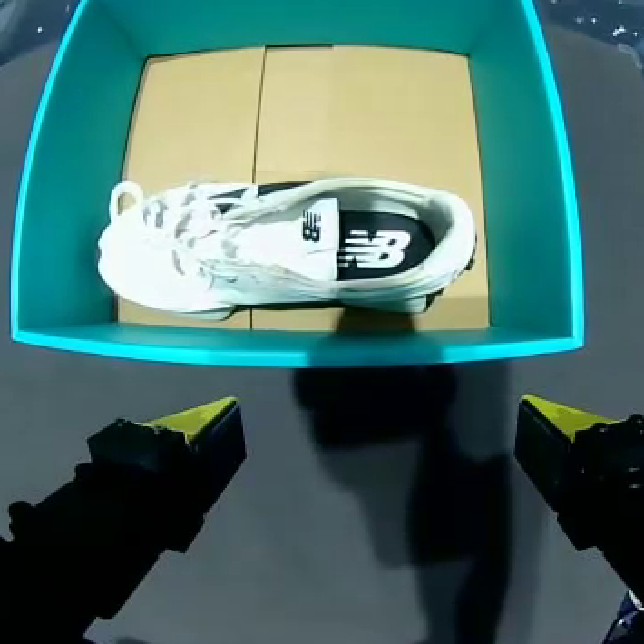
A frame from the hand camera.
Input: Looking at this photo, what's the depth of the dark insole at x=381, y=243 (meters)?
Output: 0.288 m
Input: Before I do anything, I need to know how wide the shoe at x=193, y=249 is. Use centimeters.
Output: 7.6 cm
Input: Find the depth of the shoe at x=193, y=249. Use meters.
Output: 0.230 m
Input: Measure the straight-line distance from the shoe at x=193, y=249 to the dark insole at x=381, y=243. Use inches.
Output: 5.4 in
